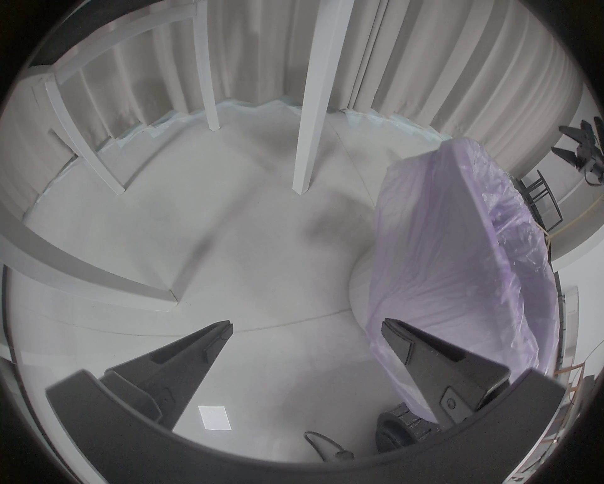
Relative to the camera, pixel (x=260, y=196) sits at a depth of 32.5 cm.
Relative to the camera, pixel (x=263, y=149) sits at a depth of 38.7 cm.
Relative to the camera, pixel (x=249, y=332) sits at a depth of 22.3 cm.
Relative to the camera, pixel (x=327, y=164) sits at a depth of 39.4 cm.
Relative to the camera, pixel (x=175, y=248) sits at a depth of 25.5 cm.
